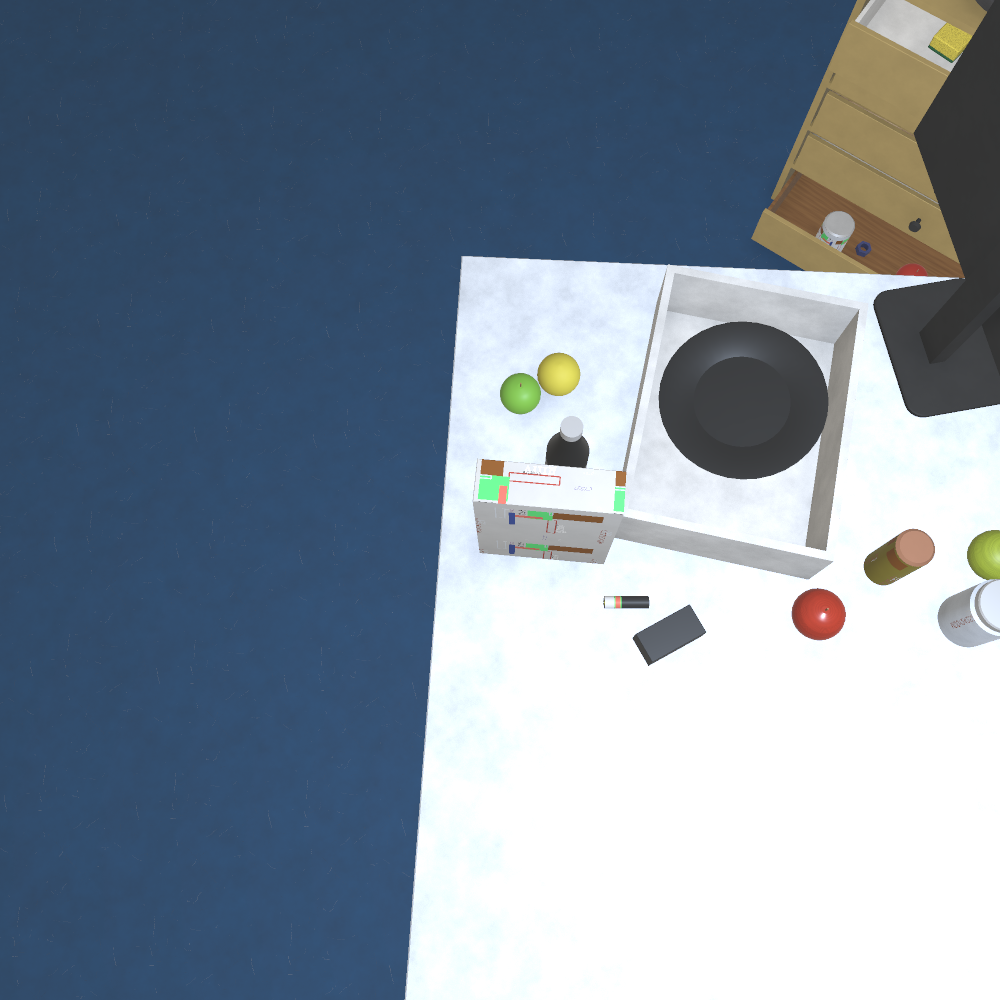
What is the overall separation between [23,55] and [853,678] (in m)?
2.684

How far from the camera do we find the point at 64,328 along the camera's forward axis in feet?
8.050

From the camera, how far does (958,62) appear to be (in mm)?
1357

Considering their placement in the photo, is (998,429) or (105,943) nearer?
(998,429)

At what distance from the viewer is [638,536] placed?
142.9 centimetres

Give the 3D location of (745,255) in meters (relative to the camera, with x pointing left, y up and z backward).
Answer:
(-0.627, 0.624, -2.489)

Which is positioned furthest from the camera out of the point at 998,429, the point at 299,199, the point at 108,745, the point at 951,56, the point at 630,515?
the point at 299,199

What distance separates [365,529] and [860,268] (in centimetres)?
132.8

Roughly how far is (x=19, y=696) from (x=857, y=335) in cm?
190.4

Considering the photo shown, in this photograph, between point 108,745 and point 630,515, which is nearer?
point 630,515

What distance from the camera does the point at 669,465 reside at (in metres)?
1.494

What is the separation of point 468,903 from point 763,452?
29.55 inches

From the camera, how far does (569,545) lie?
1364mm

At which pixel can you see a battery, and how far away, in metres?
(626, 602), 1.419 metres

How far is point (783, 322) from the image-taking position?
4.992ft

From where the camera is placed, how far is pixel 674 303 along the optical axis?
1.542 metres

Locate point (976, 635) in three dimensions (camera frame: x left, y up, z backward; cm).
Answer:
(-65.4, -18.6, -133.8)

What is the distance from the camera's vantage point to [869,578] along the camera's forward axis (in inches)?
56.53
